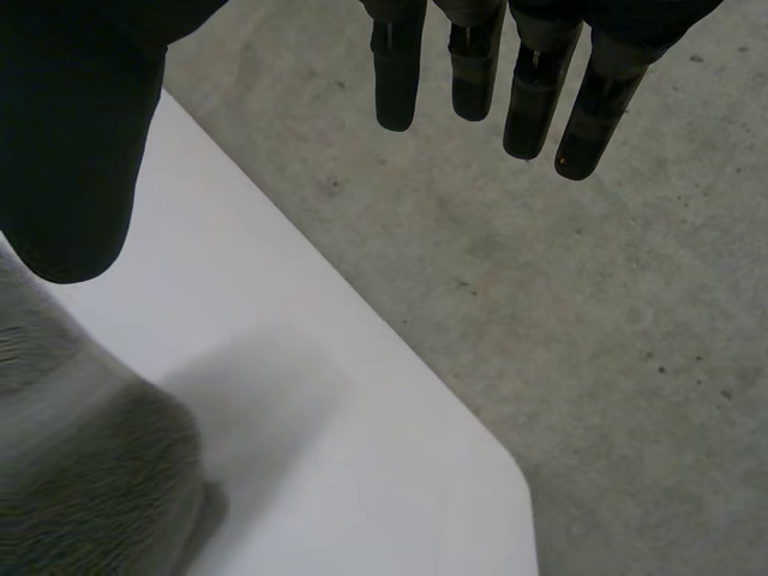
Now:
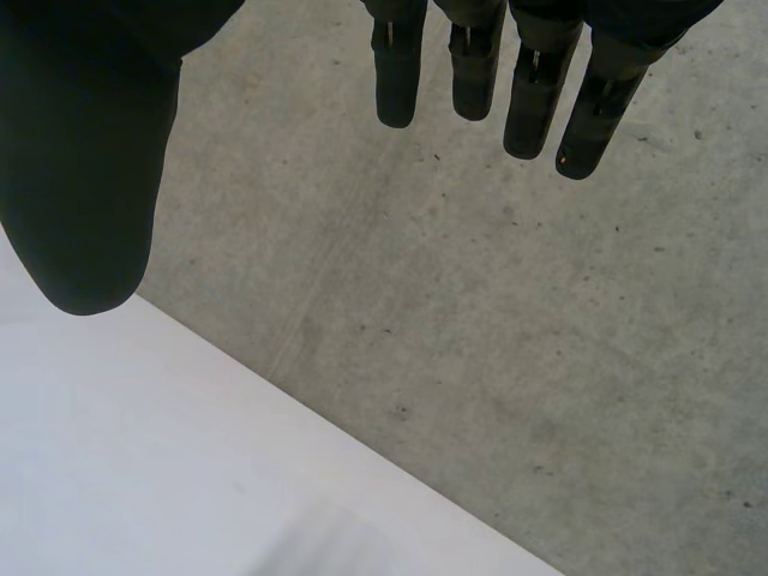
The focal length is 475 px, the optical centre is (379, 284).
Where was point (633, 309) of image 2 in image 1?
[634, 128]
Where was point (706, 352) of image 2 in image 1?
[694, 201]
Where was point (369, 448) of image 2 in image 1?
[286, 218]
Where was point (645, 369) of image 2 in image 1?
[619, 203]
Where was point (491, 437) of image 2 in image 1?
[423, 238]
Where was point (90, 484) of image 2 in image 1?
out of view
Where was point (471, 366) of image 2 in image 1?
[425, 151]
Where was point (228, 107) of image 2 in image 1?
out of view
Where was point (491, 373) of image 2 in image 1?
[445, 165]
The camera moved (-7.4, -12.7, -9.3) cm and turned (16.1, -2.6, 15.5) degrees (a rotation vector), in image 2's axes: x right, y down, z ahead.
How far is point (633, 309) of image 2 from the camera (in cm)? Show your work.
Match in image 1: (634, 128)
Lens distortion: small
With the camera's turn undone = (634, 128) rotated by (-16.1, 2.6, -15.5) degrees = (612, 202)
Disparity in y = 202 − 309 = -107 px
Pixels from centre = 202 − 284 = -82 px
Depth = (focal length × move down − pixels from centre × move ahead) / disparity = (475 × (-12.7) − (-82) × (-9.3)) / (-107) = (-6032.5 − 762.6) / (-107) = -6795.1 / (-107) = 63.5 cm
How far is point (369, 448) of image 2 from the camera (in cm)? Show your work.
Match in image 1: (286, 218)
Lens distortion: small
With the camera's turn undone = (286, 218) rotated by (-16.1, 2.6, -15.5) degrees = (311, 375)
Disparity in y = 375 − 448 = -73 px
Pixels from centre = 375 − 284 = 91 px
Depth = (focal length × move down − pixels from centre × move ahead) / disparity = (475 × (-12.7) − 91 × (-9.3)) / (-73) = (-6032.5 − (-846.3)) / (-73) = -5186.2 / (-73) = 71.0 cm
